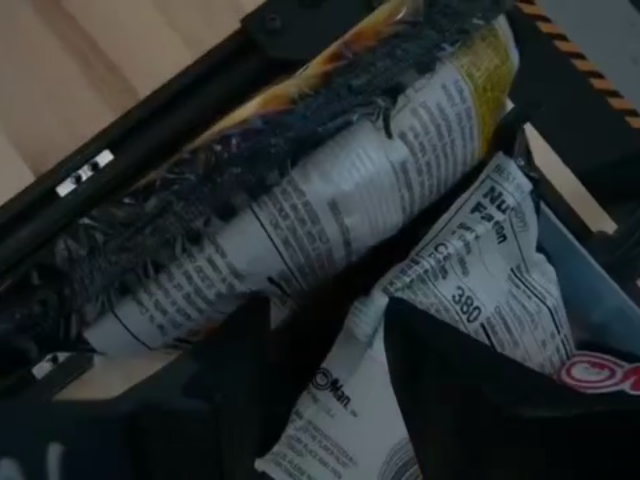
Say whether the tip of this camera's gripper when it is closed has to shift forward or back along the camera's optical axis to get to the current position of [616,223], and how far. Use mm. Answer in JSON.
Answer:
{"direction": "forward", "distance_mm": 75}

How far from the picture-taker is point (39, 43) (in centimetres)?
18.1

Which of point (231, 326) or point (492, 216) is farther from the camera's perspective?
point (492, 216)

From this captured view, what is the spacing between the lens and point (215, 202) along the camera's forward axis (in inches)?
3.72

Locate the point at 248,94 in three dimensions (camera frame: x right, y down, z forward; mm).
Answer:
(-30, -60, 176)

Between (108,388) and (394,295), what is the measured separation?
13.9 centimetres

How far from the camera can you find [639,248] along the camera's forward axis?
16.3 cm

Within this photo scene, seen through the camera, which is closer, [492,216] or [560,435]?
[560,435]

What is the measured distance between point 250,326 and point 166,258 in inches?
1.07

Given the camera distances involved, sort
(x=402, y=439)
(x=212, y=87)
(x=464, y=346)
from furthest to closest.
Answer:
1. (x=212, y=87)
2. (x=402, y=439)
3. (x=464, y=346)

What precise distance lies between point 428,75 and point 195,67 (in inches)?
4.30

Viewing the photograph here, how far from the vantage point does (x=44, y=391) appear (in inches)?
6.73

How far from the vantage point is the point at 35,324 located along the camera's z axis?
0.095 metres

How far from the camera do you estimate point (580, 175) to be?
19.1 cm

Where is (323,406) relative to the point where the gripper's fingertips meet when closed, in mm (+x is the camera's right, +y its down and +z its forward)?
(-2, 23, 1)

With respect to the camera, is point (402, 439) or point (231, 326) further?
point (402, 439)

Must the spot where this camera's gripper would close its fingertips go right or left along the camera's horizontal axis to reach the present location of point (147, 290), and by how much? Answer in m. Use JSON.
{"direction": "left", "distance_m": 0.042}

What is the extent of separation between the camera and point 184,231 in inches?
3.74

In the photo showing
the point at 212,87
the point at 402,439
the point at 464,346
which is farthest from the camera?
the point at 212,87

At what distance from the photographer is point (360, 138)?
0.097 metres

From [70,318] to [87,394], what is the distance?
0.102 meters

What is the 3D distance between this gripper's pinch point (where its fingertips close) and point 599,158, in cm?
15.3

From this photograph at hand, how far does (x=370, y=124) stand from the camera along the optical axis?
0.321 ft

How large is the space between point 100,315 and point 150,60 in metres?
0.134

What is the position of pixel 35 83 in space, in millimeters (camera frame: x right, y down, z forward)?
(-124, -68, 179)

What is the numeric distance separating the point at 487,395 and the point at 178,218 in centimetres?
7.0

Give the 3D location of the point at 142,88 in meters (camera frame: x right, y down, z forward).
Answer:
(-0.078, -0.066, 0.184)
